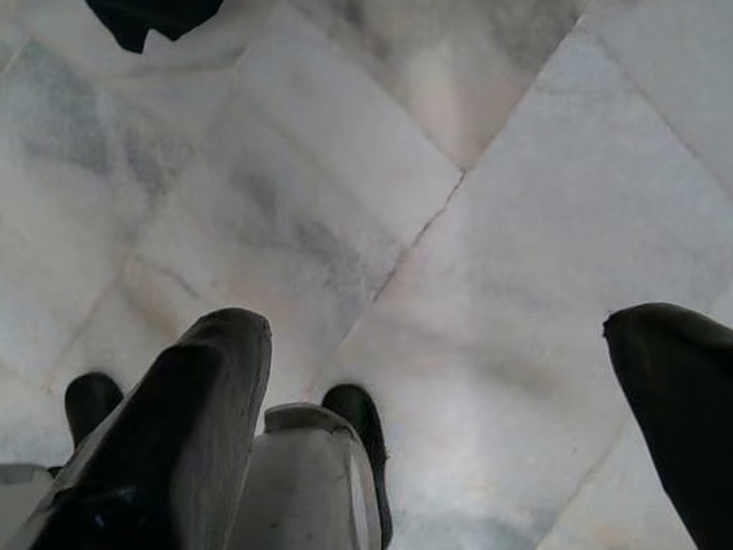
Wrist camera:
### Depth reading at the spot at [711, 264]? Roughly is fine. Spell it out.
Twenty-four inches.

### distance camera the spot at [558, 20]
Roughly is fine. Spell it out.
Twenty-five inches.

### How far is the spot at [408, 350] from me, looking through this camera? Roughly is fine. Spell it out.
Twenty-four inches.

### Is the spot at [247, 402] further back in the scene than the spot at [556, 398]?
No.

